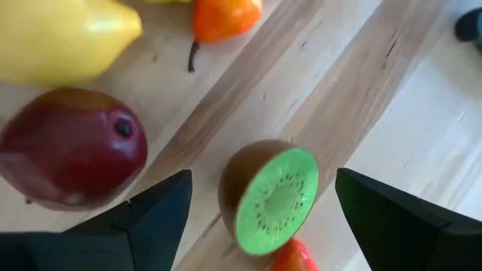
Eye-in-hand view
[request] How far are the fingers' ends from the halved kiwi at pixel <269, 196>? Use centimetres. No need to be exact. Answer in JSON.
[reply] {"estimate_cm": 1}
